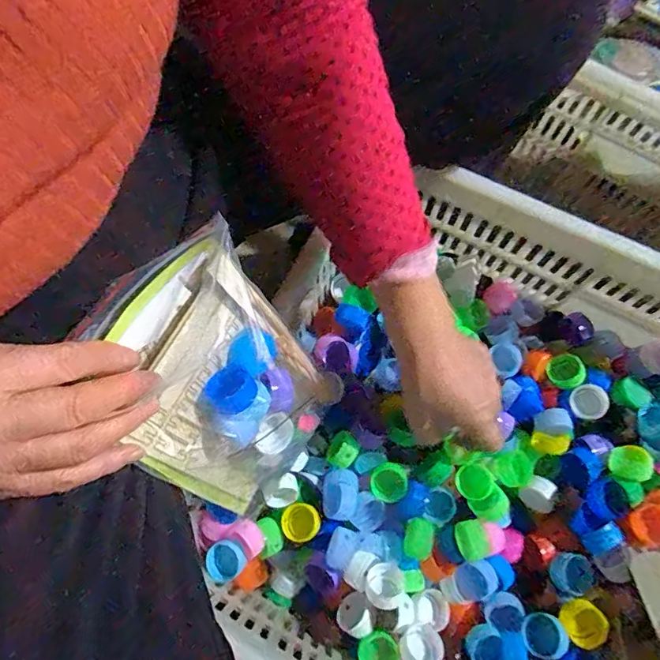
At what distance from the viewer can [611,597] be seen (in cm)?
39.8

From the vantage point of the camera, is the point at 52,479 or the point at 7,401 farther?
the point at 52,479

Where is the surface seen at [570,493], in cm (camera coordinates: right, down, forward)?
(21.5, 14.7, 44.0)

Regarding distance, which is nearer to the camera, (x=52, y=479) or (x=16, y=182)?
(x=16, y=182)

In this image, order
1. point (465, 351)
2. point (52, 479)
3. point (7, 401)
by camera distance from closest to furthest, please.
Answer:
point (7, 401), point (52, 479), point (465, 351)

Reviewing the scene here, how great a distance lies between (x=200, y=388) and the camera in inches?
13.05

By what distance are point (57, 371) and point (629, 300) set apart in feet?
1.549

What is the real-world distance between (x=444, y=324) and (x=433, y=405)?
0.069m

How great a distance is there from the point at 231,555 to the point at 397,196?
1.055ft

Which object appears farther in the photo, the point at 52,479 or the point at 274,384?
the point at 274,384

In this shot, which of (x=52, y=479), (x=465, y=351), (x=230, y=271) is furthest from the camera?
(x=465, y=351)

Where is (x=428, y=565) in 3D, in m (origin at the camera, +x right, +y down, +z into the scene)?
(0.087, 0.209, 0.437)

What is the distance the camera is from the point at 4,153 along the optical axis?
0.179 m

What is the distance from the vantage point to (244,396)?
333 millimetres

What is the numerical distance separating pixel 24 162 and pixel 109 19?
63 mm

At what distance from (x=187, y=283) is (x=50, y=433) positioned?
117 mm

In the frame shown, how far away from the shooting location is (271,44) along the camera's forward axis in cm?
26.7

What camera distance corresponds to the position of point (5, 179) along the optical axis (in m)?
0.183

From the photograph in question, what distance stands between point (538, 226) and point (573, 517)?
0.848ft

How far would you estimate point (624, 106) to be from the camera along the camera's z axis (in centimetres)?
48.7

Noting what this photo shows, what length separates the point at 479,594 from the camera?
42.5cm

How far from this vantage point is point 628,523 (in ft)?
1.377

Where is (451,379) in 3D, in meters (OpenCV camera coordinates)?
(0.094, 0.038, 0.380)
